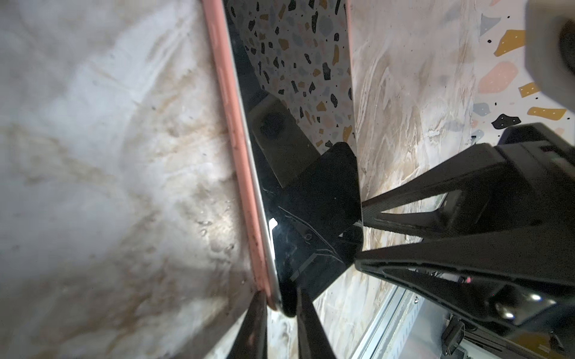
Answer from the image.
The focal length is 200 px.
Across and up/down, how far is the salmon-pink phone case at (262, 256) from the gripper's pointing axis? left: 0.9 cm, up: 2.0 cm
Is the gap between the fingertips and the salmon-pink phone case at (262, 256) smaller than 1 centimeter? no
